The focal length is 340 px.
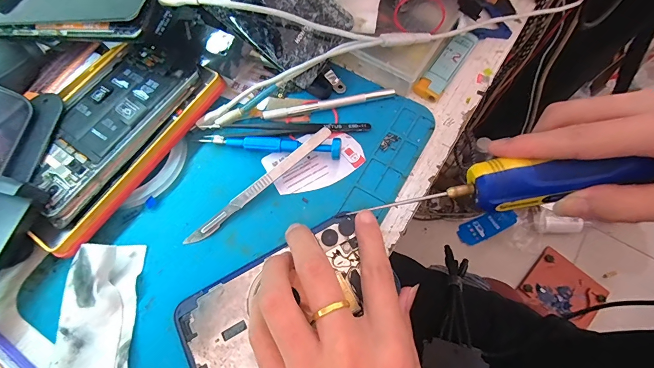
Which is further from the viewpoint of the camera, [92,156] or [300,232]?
[92,156]

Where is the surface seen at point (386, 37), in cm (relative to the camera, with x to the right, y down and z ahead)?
(4.7, -11.4, 26.4)

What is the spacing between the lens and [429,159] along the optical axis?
0.273 m

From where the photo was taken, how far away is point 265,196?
26.2 cm

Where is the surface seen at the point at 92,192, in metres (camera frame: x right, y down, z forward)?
(-0.173, 0.006, 0.251)

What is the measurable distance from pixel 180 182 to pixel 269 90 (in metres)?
0.102

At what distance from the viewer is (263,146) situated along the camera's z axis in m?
0.267

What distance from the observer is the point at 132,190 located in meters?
0.260

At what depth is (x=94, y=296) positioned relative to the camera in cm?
22.6

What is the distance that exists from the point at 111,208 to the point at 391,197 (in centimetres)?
21.1

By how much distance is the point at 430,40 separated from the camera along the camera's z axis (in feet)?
0.902

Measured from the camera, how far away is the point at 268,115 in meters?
0.278

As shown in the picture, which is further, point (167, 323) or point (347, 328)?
point (167, 323)

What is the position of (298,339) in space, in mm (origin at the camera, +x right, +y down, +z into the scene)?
(-14, 80, 174)

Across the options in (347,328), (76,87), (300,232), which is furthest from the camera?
(76,87)

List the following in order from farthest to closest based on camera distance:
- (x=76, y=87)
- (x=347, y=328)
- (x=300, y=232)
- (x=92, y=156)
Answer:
(x=76, y=87) → (x=92, y=156) → (x=300, y=232) → (x=347, y=328)

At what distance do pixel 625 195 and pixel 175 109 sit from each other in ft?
1.033

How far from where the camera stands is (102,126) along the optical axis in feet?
0.870

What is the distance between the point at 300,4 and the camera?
0.881 feet

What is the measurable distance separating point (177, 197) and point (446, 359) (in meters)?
0.336

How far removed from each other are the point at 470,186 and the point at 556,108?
76 millimetres

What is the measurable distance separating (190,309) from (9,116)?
0.197 meters

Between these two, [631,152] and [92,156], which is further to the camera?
[92,156]
